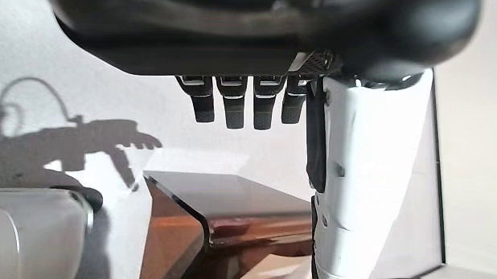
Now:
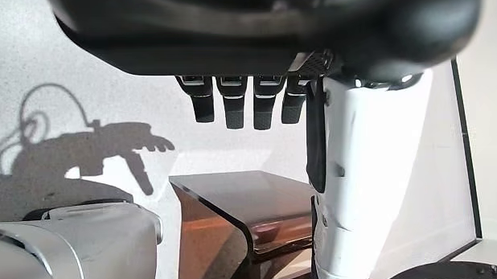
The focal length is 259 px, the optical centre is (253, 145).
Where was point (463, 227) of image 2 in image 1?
[428, 251]
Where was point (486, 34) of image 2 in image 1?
[463, 71]
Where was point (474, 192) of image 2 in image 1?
[442, 219]
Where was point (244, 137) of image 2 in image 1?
[224, 140]
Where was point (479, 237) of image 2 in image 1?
[443, 262]
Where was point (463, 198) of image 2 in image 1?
[431, 223]
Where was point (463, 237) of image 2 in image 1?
[427, 261]
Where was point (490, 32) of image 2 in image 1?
[466, 69]
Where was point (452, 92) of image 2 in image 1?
[428, 121]
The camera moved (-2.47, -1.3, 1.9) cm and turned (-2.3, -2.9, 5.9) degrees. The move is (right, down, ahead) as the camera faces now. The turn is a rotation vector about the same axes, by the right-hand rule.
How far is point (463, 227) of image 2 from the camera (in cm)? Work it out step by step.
In image 1: (428, 251)
Lens distortion: small
With the camera's turn undone = (428, 251) rotated by (2.3, 2.9, -5.9) degrees = (455, 223)
Disparity in x = 455 − 463 = -8 px, too small to triangulate
Estimated depth ≈ 127.7 cm
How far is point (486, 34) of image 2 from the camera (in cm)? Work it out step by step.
In image 1: (463, 71)
Lens distortion: small
With the camera's turn undone = (463, 71) rotated by (2.3, 2.9, -5.9) degrees = (479, 33)
Disparity in x = 479 − 486 = -7 px, too small to triangulate
Estimated depth ≈ 119.7 cm
